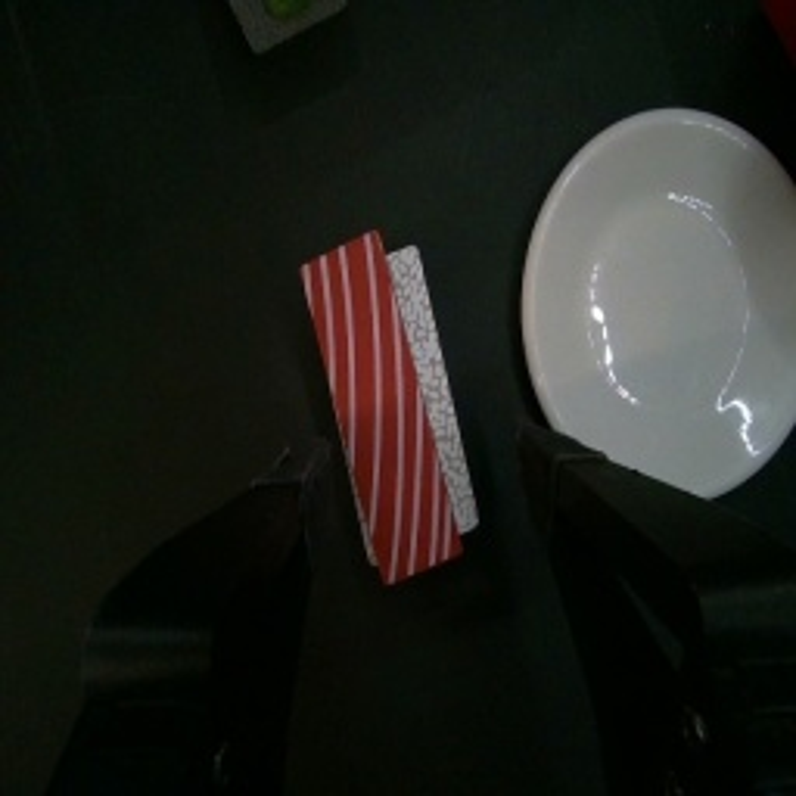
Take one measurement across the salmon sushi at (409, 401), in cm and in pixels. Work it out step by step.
True size ≈ 3.7 cm
Opposite edges: (337, 418), (449, 392)
Apparent size = √((449 - 337)² + (418 - 392)²) = 115 px
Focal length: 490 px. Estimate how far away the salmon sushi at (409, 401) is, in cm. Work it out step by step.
Depth = focal length × true size / apparent size = 490 × 3.7 / 115 = 15.8 cm
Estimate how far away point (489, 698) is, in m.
0.169
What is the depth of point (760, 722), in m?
0.065
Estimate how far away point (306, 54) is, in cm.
18.1
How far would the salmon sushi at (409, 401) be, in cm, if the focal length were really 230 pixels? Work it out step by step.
Depth = focal length × true size / apparent size = 230 × 3.7 / 115 = 7.4 cm
